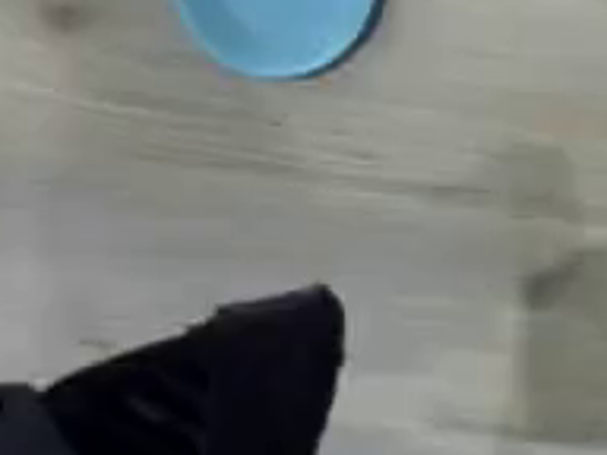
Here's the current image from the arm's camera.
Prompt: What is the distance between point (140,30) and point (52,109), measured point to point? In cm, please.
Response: The 3D distance between point (140,30) and point (52,109) comes to 4.7 cm.

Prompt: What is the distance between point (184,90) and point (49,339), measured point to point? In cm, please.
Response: The 3D distance between point (184,90) and point (49,339) comes to 11.4 cm.

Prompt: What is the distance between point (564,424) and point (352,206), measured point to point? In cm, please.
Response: The 3D distance between point (564,424) and point (352,206) comes to 12.2 cm.

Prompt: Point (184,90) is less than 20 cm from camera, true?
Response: No

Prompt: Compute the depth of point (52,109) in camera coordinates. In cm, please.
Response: Point (52,109) is at a depth of 50.1 cm.

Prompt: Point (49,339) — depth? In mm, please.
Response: In camera coordinates, point (49,339) has a depth of 502 mm.

